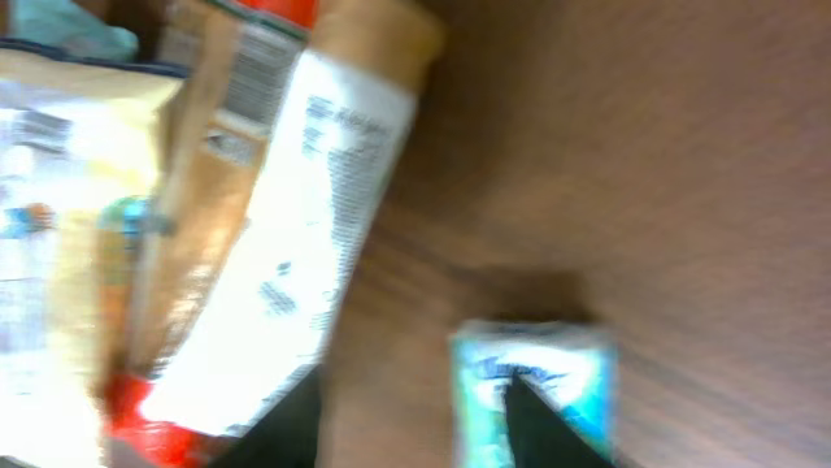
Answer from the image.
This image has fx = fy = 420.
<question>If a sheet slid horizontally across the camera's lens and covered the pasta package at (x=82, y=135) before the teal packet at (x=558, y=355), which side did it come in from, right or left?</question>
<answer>left</answer>
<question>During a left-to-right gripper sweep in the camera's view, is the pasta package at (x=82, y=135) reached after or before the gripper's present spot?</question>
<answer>before</answer>
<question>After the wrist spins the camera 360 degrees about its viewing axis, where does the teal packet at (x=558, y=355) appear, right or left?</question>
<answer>right</answer>
